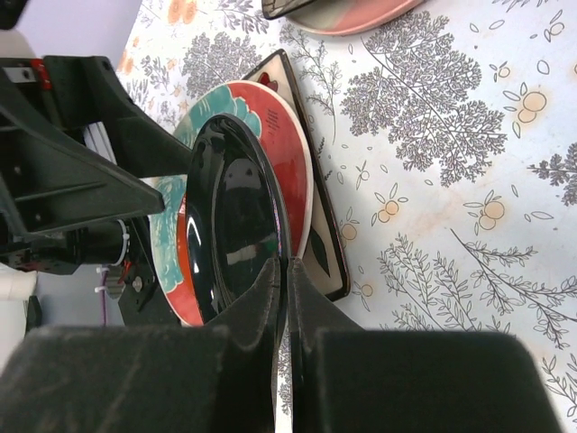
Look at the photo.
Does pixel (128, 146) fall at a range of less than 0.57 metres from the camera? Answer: yes
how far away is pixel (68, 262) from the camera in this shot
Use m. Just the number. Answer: 0.416
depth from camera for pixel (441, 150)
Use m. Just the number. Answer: 0.216
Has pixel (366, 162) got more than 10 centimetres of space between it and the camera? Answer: yes
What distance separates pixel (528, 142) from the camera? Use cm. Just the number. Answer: 18.5
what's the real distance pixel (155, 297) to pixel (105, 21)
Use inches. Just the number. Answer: 17.7
